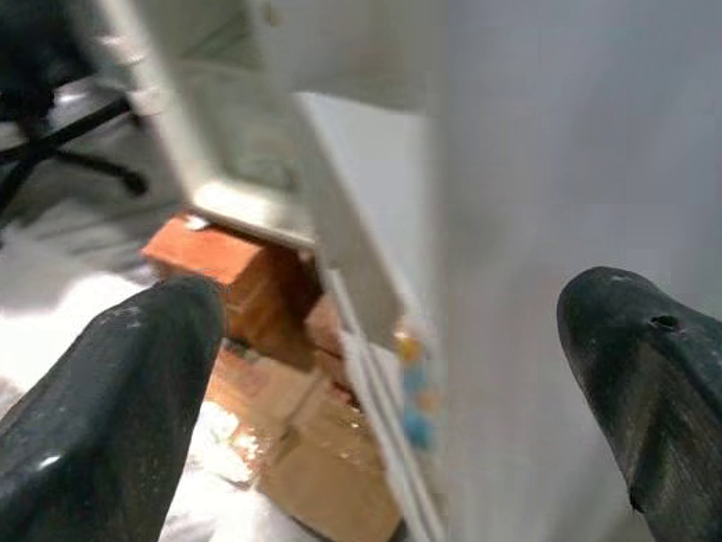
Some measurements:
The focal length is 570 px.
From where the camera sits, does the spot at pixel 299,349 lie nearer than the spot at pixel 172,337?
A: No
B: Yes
A
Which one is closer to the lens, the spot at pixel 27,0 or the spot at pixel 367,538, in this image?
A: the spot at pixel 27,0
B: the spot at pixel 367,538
B
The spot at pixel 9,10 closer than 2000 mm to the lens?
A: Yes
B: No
A
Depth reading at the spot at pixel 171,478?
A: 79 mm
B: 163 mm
A
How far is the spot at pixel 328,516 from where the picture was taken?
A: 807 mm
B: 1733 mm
A
